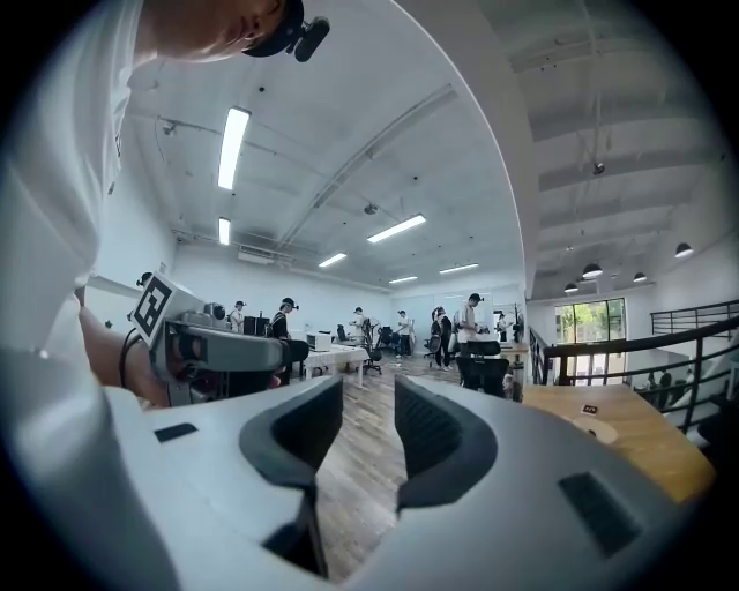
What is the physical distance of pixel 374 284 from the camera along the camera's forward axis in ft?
19.943

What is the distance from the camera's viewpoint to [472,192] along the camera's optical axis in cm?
273.9

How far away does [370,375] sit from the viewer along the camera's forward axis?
3.817 meters

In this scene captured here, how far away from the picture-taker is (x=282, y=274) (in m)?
4.940

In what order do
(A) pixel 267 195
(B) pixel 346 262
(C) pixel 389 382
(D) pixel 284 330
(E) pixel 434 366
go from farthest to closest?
(B) pixel 346 262, (E) pixel 434 366, (C) pixel 389 382, (A) pixel 267 195, (D) pixel 284 330

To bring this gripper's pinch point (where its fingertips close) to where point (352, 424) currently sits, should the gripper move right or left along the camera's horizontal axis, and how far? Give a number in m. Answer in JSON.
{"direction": "left", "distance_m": 0.172}

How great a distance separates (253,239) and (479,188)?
5.401 metres

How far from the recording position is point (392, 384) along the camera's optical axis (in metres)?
3.239

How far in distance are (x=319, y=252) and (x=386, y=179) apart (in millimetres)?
3455

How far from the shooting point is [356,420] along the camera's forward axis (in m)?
1.857

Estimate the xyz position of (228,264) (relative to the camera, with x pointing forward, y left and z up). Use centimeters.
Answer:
(412.0, 394.2, 79.8)

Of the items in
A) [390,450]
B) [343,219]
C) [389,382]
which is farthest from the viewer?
[343,219]

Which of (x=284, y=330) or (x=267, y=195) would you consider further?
(x=267, y=195)

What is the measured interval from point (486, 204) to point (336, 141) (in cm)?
313.9

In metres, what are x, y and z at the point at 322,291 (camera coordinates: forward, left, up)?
(5.516, 1.456, 0.055)

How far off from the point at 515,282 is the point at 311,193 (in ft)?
19.864

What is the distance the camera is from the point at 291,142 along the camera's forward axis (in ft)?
5.704

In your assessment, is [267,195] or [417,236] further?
[417,236]

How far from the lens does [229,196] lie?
2.530 metres

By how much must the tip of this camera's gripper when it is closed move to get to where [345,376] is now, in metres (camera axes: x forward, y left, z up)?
(3.467, 0.474, -1.775)

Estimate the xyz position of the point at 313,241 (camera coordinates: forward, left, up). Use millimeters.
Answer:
(4827, 1577, 1490)

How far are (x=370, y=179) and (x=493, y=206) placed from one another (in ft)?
8.717

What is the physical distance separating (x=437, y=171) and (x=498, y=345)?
2.680 m

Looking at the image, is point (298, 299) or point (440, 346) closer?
point (440, 346)

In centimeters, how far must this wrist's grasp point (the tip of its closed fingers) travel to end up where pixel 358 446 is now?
192.1

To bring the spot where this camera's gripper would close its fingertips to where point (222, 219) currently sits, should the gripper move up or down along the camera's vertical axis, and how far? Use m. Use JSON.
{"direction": "up", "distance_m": 1.319}

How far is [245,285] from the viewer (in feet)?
14.284
